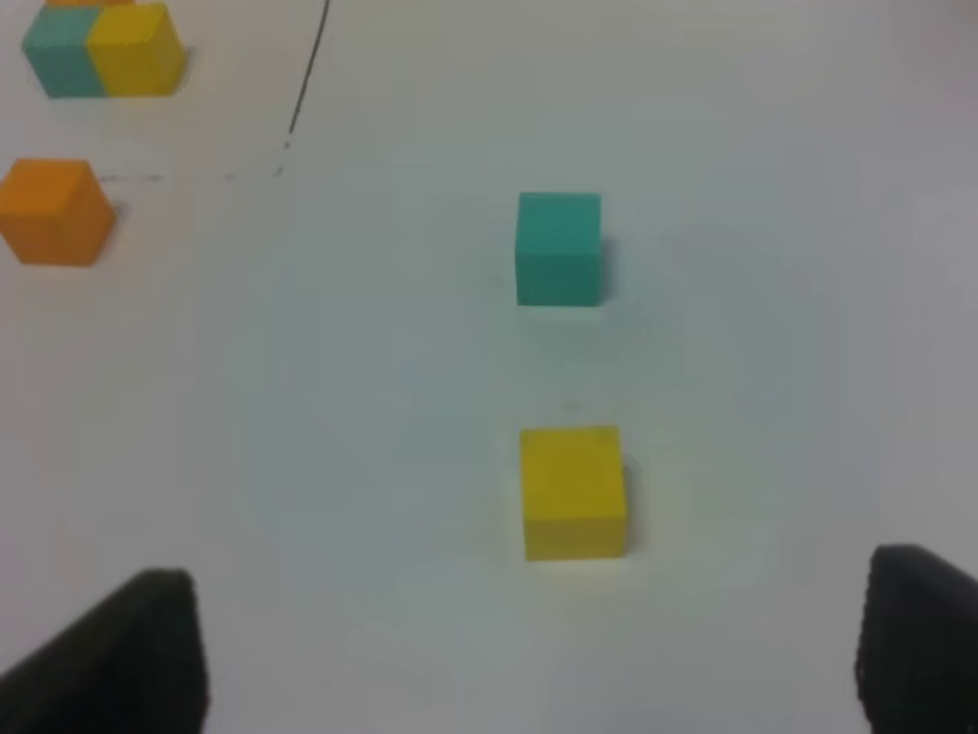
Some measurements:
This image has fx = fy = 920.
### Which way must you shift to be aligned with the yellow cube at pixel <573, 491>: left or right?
right

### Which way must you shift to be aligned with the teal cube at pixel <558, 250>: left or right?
right

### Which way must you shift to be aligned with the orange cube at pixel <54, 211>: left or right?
left

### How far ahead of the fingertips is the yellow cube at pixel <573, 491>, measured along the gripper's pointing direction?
about 21.1 centimetres

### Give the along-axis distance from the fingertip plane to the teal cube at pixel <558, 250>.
about 32.1 centimetres

